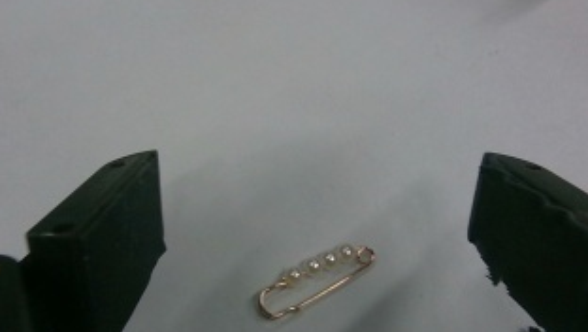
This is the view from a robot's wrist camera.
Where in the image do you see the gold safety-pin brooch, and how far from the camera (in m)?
(317, 280), 0.126 metres

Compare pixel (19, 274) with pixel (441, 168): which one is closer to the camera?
Pixel (19, 274).

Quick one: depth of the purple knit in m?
I'd need a view that shows the purple knit, and this one doesn't.

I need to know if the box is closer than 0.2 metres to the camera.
I can't see the box here.

